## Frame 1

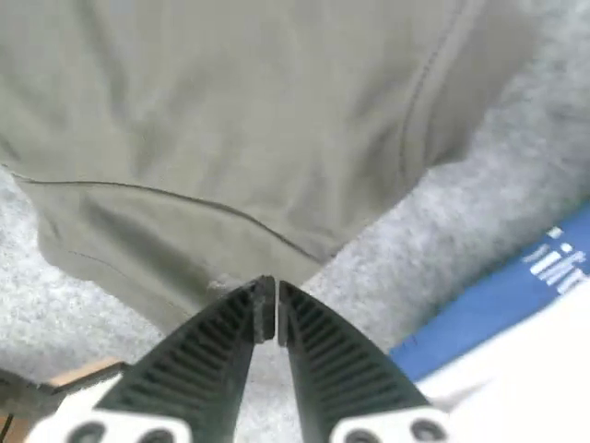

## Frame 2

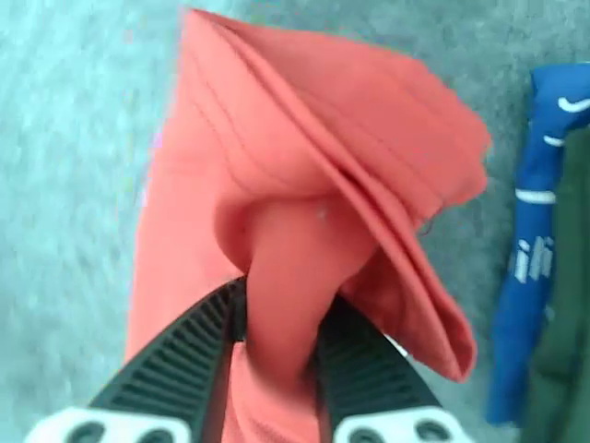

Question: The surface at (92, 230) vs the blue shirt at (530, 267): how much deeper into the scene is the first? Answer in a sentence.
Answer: The extra depth of the surface at (92, 230) over the blue shirt at (530, 267) is 3.3 centimeters.

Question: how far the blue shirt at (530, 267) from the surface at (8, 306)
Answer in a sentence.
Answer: Taking depth into account, the blue shirt at (530, 267) and the surface at (8, 306) are 26.1 centimeters apart.

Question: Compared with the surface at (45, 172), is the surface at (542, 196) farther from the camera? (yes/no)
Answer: No

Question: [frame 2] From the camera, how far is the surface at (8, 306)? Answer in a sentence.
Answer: Measured from the camera, the surface at (8, 306) is 22.4 centimeters away.

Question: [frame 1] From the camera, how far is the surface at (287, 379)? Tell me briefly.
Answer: The depth of the surface at (287, 379) is 25.1 centimeters.

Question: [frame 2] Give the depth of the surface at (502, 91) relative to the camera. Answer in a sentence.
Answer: Measured from the camera, the surface at (502, 91) is 17.7 centimeters away.

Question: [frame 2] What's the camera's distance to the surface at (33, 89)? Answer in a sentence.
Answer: From the look of it, the surface at (33, 89) is 18.9 centimeters from the camera.

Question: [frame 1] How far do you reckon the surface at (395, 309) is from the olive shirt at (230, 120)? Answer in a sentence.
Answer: The distance separating the surface at (395, 309) and the olive shirt at (230, 120) is roughly 12.8 centimeters.

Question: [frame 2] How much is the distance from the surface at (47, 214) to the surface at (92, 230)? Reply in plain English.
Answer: Straight-line distance, the surface at (47, 214) to the surface at (92, 230): 2.3 centimeters.

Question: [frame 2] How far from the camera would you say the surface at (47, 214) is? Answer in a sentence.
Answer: The surface at (47, 214) appears at a camera distance of 20.7 centimeters.

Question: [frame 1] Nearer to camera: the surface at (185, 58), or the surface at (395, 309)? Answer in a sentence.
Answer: Between the surface at (185, 58) and the surface at (395, 309), the lens is nearest to the surface at (185, 58).

